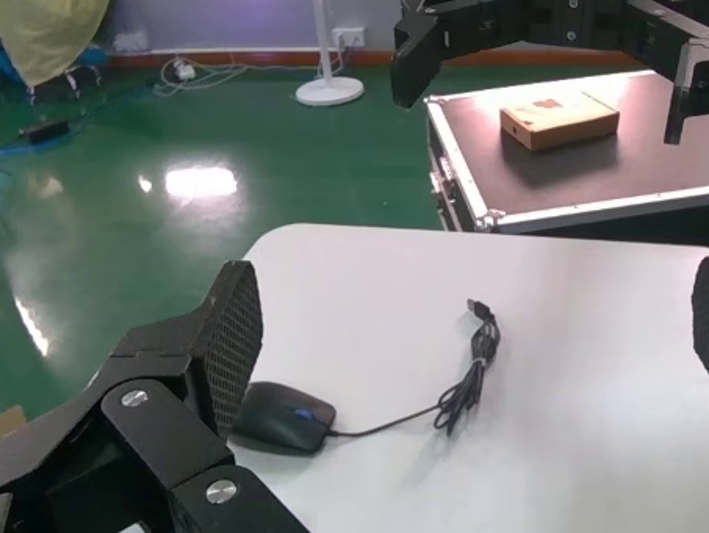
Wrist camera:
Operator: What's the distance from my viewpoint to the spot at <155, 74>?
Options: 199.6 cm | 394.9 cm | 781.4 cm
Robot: 394.9 cm
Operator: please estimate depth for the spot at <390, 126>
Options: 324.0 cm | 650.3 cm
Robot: 324.0 cm
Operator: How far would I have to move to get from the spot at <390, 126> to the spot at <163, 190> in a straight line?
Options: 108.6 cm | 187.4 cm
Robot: 108.6 cm
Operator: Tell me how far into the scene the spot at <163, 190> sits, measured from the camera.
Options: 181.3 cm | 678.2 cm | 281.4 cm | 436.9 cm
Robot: 281.4 cm
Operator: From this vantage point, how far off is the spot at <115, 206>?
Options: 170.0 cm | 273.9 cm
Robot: 273.9 cm
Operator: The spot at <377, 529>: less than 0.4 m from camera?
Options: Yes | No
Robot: No
